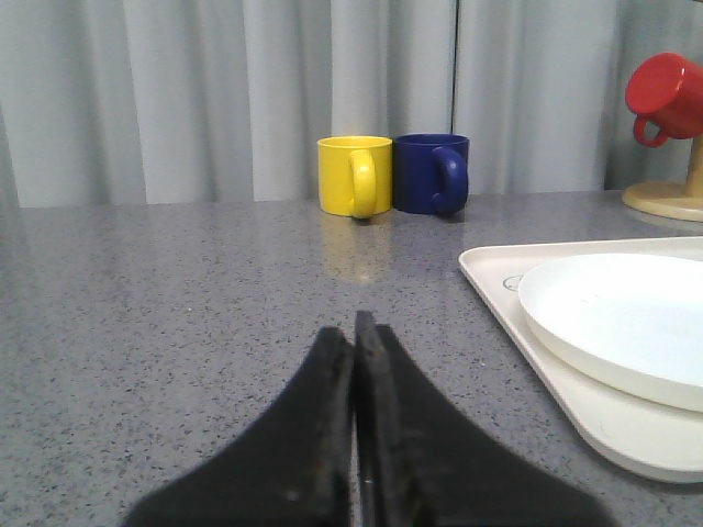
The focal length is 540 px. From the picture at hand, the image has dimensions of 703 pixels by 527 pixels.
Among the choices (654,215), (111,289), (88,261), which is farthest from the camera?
(654,215)

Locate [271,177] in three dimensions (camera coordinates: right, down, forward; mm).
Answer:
(-103, -79, 689)

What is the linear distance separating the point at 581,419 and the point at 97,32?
0.651 metres

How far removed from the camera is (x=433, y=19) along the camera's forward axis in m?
0.630

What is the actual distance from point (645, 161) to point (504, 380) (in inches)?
21.25

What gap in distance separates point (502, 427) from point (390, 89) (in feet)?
1.675

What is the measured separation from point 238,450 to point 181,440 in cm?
20.8

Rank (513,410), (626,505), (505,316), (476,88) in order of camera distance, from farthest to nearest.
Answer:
(476,88) → (505,316) → (513,410) → (626,505)

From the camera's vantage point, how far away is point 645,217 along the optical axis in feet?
1.905

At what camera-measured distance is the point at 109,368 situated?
31.9cm

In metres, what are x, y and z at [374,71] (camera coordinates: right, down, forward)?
(0.026, -0.206, 0.663)

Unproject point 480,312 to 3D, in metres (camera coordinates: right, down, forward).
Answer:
(0.089, 0.051, 0.376)

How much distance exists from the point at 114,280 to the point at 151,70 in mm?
305

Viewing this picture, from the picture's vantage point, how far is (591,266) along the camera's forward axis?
41.0 centimetres

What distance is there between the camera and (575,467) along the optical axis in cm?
23.3

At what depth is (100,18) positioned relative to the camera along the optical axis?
2.077 feet

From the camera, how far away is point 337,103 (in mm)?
666

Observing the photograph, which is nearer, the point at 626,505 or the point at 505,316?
the point at 626,505

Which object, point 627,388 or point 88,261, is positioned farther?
point 88,261

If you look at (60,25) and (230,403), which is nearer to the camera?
(230,403)

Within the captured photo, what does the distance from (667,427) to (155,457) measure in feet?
0.776

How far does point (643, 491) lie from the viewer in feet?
0.718

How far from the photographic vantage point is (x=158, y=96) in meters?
0.650
